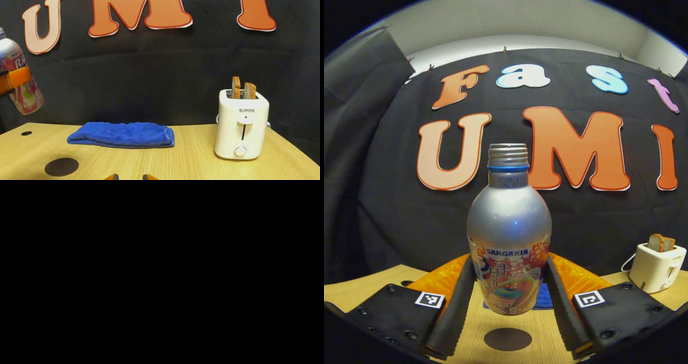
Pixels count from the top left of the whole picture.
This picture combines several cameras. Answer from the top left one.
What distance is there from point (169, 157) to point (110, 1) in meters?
0.62

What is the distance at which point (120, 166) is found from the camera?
0.37 metres

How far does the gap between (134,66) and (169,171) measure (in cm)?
39.6

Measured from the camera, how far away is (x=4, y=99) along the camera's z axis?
65.5 centimetres

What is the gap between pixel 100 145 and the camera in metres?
0.48

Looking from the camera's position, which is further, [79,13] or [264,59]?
[79,13]

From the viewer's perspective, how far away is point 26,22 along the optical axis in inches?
23.88

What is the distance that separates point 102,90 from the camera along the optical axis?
2.011 ft

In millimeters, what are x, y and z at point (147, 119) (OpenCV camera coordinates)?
(-46, 124, 621)

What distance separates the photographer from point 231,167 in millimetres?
328

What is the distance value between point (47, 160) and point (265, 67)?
0.75 meters

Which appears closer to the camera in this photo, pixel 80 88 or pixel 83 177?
pixel 83 177

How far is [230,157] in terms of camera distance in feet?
1.15

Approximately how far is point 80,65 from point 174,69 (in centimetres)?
36.1

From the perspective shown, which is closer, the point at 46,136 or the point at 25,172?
the point at 25,172

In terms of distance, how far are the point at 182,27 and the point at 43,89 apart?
2.180 feet

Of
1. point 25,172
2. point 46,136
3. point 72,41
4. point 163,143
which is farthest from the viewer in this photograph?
point 72,41

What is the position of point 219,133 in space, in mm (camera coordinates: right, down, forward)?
(149, 115, 382)

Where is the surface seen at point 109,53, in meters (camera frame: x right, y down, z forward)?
(-0.175, -0.152, 0.575)

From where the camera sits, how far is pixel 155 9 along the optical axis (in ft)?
1.65

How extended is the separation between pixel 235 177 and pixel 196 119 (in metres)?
0.32

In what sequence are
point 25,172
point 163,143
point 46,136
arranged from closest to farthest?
point 25,172, point 163,143, point 46,136

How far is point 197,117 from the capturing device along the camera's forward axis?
59.5 cm
